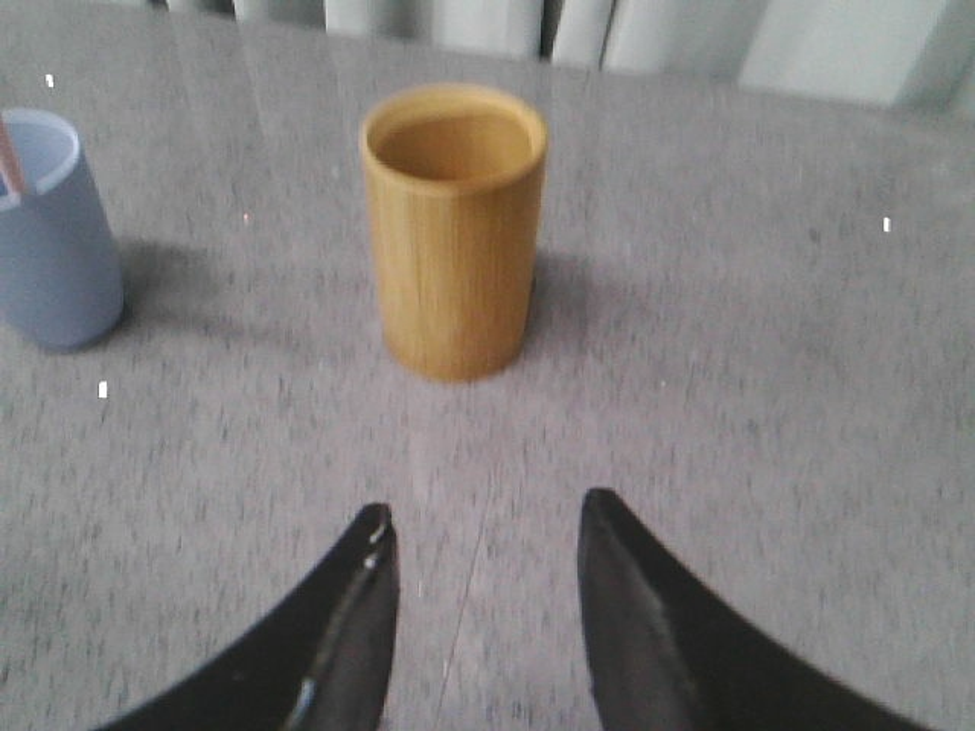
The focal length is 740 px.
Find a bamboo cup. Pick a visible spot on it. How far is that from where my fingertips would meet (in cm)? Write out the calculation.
Where the fingertips would meet: at (497, 552), depth ≈ 11.7 cm
Bamboo cup: at (453, 229), depth ≈ 29.8 cm
Forward = object depth − fingertip depth = 29.8 − 11.7 = 18.1 cm
Right of the fingertips ≈ -1.7 cm
Down from the fingertips ≈ -8.0 cm
Straight-line distance = √(forward² + right² + down²) = √(18.1² + (-1.7)² + (-8.0)²) = 19.9 cm
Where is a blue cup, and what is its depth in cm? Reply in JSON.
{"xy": [54, 229], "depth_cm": 33.6}
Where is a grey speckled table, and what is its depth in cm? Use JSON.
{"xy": [762, 381], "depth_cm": 39.8}
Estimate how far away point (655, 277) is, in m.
0.452
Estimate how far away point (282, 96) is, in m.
0.575
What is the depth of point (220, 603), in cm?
31.1
